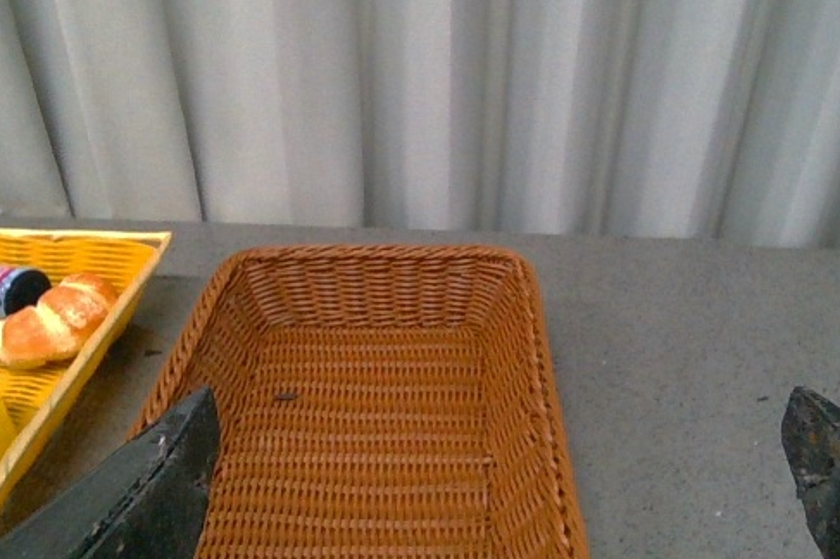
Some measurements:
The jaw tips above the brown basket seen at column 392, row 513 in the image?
Yes.

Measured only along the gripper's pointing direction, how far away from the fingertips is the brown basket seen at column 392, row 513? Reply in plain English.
That'd be 7.7 inches.

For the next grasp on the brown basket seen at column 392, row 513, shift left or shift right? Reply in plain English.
Left, I think.

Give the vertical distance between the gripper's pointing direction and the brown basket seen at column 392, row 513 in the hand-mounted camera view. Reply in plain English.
I'd say 10.4 inches down.

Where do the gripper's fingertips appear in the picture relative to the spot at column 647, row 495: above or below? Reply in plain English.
In the picture, the gripper's fingertips are above the spot at column 647, row 495.

